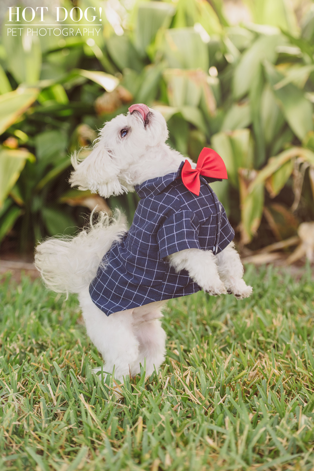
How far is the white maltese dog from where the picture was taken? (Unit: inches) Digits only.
33.2
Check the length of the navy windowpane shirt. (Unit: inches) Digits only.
10.4
